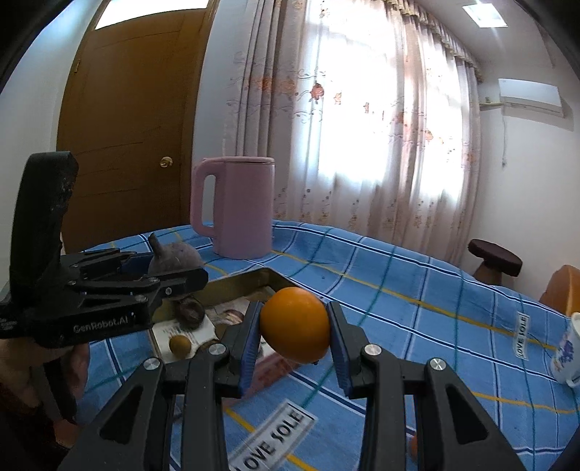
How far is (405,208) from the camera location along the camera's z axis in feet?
4.63

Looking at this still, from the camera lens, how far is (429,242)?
5.771ft

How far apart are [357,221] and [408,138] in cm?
69.9

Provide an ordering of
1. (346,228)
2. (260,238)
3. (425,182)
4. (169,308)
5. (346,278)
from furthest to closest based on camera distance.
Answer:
(425,182) → (346,228) → (260,238) → (346,278) → (169,308)

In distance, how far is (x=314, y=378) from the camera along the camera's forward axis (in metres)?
0.21

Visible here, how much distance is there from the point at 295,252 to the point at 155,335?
0.34 meters

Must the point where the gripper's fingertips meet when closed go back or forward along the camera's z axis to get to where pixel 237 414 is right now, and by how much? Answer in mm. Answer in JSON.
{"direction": "forward", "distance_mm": 29}

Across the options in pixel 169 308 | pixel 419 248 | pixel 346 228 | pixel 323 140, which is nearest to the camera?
pixel 169 308

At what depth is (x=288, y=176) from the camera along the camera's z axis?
1.07 meters

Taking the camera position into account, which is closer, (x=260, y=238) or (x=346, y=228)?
(x=260, y=238)

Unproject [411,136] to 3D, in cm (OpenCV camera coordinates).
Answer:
(81.6, -77.5, 122.8)

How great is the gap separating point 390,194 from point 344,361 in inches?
56.97

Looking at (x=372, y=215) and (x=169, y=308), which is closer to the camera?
(x=169, y=308)

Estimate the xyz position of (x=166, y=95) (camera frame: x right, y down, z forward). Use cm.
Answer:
(-61.9, -75.4, 76.4)

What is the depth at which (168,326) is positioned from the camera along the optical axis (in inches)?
9.73

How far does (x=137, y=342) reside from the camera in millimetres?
208

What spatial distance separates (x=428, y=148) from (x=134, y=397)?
1878mm

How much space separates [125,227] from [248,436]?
1.11 metres

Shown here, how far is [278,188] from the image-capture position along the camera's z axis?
1.09 metres

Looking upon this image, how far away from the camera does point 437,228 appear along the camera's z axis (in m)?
1.73

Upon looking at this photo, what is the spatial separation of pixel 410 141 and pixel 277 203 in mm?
1032

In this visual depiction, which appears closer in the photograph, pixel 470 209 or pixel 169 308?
pixel 169 308

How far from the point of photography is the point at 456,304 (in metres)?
0.30

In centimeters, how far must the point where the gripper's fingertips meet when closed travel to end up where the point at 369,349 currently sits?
6.2

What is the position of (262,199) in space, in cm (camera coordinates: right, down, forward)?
(-6.1, -10.4, 45.1)

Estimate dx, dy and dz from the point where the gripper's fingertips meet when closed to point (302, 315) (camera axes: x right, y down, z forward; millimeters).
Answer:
(4, -6, -30)

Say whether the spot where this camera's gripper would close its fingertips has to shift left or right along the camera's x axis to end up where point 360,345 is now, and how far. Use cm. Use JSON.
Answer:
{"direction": "right", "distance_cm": 2.6}
